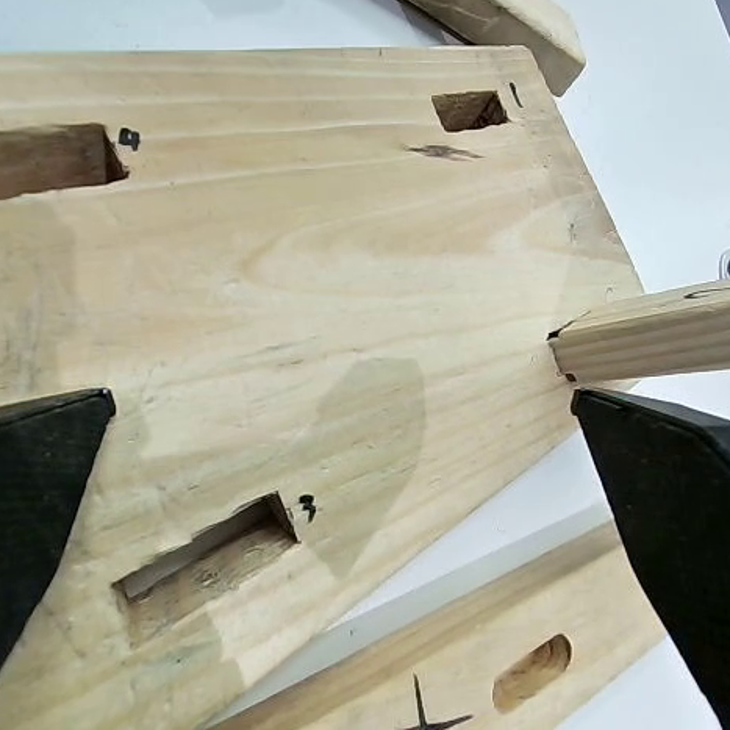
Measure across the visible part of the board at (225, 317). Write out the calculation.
Real size ≈ 14.9 cm
Opposite edges: (220, 53), (233, 697)
Size in pixels = sqrt((233 - 220)^2 + (697 - 53)^2) = 644 px
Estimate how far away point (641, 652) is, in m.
0.136
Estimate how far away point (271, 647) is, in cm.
9.6
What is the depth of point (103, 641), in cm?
8.5
